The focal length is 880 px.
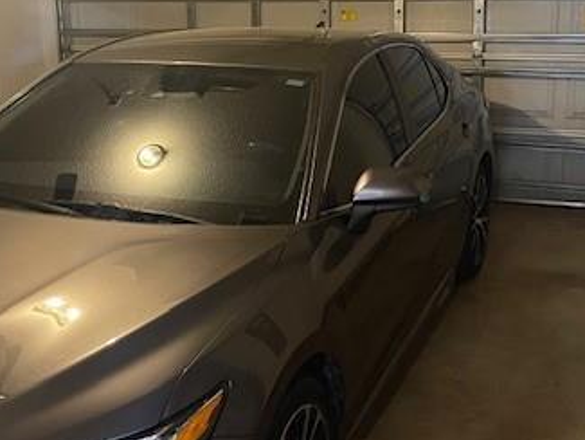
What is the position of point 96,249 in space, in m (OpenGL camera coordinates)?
(-0.50, -0.08, -2.25)

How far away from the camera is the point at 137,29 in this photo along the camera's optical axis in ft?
24.7

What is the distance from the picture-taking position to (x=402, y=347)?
3.13 meters

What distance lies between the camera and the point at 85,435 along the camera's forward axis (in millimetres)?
1670

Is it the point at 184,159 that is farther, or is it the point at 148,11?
the point at 148,11

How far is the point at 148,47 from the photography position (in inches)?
123

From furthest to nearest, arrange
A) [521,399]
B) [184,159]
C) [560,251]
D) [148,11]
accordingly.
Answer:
[148,11]
[560,251]
[521,399]
[184,159]

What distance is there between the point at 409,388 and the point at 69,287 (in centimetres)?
178

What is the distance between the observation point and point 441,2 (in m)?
6.33

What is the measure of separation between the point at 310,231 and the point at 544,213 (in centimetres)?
407

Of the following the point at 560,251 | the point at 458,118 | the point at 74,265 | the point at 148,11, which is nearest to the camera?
the point at 74,265

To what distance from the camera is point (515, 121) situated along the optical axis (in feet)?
20.9

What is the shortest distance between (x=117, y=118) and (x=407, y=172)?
3.05ft

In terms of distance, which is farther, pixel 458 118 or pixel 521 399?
pixel 458 118

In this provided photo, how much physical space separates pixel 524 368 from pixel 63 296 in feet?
7.33

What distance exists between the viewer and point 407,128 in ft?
11.1

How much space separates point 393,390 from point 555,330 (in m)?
1.22

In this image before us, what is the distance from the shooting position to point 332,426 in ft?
7.97

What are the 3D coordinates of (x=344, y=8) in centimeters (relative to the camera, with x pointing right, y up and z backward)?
(40, 162, -665)

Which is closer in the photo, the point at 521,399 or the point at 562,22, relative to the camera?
the point at 521,399

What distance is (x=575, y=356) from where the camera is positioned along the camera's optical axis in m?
3.78

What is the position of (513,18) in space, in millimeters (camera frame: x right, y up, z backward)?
(1565, 1420, -6164)

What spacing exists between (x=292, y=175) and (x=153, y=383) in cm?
93
